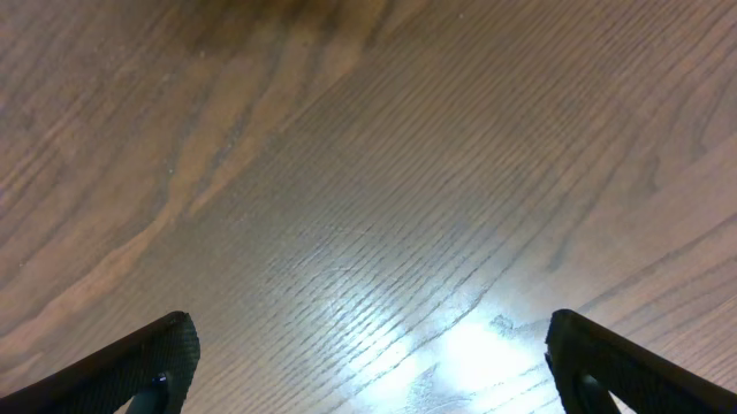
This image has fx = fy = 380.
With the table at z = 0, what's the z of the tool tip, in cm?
14 cm
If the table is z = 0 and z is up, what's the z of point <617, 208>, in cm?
0 cm
